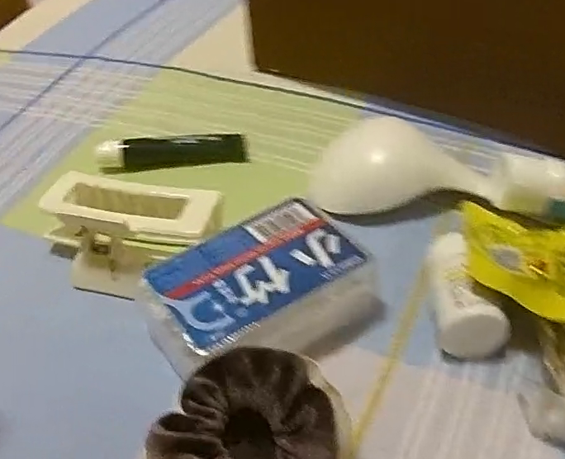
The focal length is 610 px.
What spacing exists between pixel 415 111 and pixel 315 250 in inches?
6.56

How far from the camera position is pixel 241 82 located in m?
0.399

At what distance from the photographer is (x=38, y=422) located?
219 millimetres

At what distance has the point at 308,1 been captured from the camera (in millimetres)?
348

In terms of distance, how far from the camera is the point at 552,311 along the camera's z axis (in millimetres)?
220

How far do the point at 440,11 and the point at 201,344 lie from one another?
22.2 cm

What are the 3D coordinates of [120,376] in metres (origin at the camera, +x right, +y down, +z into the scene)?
(-0.065, 0.057, 0.234)

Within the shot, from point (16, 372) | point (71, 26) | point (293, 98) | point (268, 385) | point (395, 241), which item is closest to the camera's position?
point (268, 385)

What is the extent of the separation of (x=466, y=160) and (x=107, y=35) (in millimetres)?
301

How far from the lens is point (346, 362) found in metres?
0.236

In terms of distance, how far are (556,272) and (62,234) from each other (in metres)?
0.222

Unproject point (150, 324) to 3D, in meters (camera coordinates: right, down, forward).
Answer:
(-0.053, 0.038, 0.242)

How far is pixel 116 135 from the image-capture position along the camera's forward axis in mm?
362

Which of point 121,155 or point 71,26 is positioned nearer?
point 121,155

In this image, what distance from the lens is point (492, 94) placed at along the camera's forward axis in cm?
33.1

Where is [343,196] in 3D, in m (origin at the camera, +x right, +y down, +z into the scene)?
(0.029, -0.016, 0.294)

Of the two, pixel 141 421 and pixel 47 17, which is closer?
pixel 141 421

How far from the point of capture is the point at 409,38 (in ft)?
1.097

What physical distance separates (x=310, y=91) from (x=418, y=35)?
0.277ft

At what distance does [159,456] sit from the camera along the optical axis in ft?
0.568

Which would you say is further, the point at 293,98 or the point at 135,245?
the point at 293,98

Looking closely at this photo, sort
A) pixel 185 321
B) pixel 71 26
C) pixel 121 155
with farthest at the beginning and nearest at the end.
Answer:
pixel 71 26, pixel 121 155, pixel 185 321

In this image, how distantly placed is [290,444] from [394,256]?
0.406 feet
